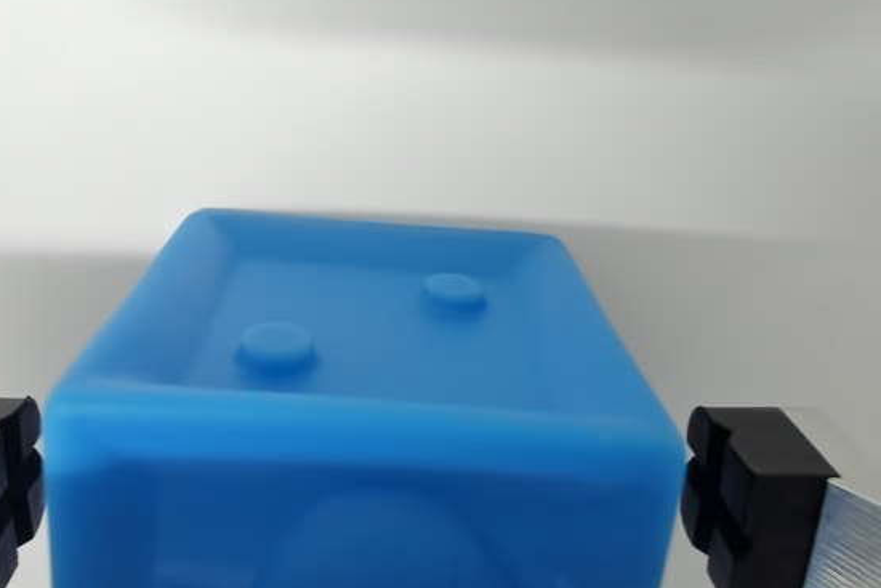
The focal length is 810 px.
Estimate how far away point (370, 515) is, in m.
0.07
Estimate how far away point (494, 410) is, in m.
0.07
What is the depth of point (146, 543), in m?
0.07
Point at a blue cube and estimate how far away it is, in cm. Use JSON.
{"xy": [298, 439], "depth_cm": 6.8}
